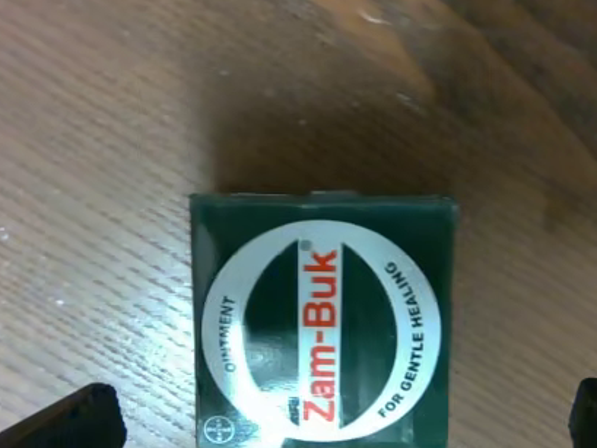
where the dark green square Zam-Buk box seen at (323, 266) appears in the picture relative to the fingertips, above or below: above
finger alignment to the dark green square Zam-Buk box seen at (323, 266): left 0.1 inches / up 0.7 inches
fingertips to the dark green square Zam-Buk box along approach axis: 1.0 inches
